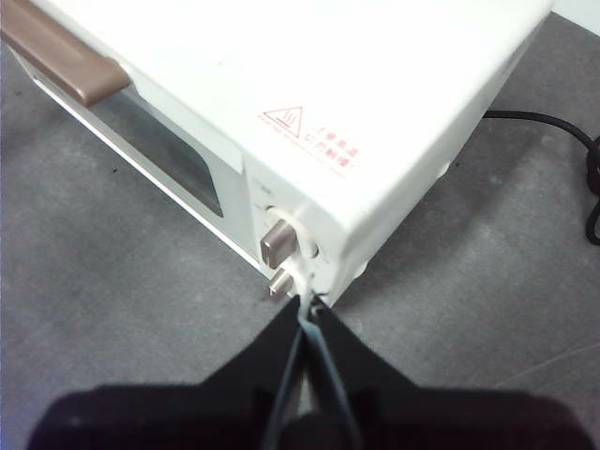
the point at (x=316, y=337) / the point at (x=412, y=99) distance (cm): 14.3
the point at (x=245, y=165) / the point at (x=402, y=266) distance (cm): 22.4
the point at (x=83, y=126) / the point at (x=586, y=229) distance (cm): 50.5
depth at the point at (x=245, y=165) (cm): 20.5
